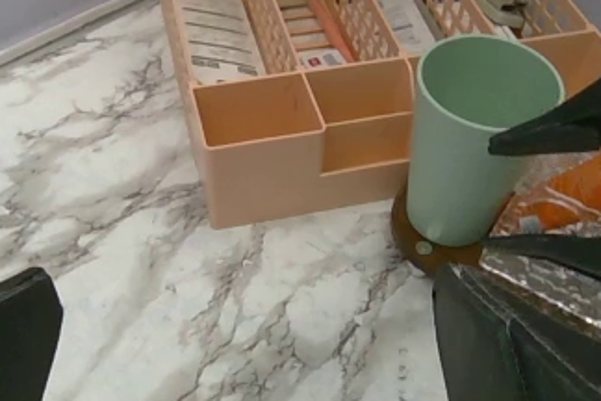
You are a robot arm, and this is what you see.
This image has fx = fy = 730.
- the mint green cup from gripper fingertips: 365 mm
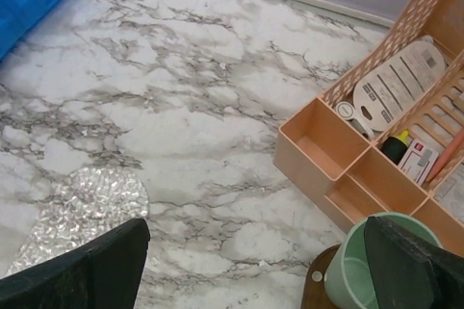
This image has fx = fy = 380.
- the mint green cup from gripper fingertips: 189 mm
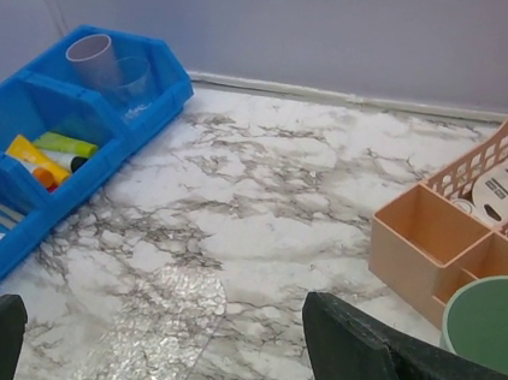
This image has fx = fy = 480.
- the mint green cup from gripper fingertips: 305 mm
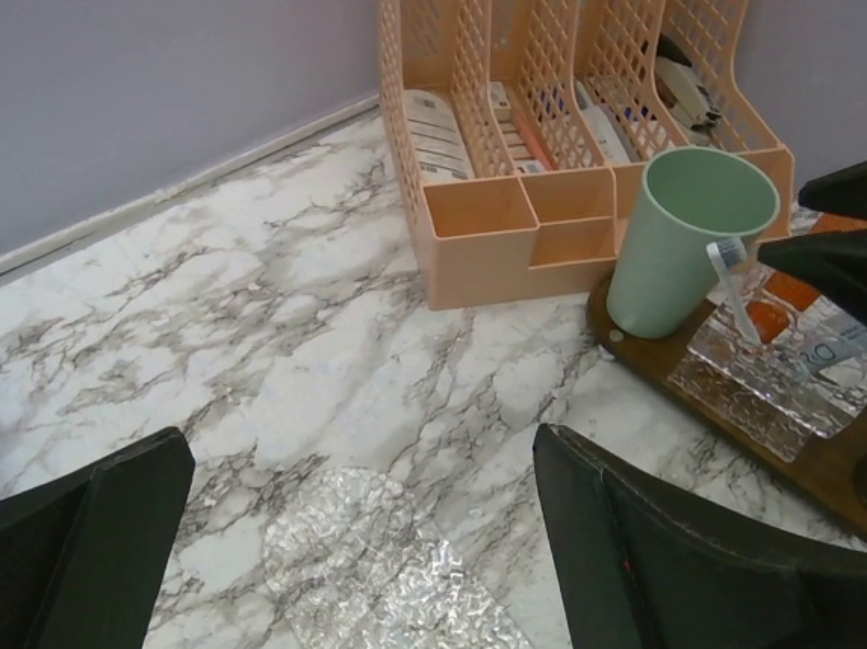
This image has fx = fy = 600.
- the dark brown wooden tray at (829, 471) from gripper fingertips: 414 mm
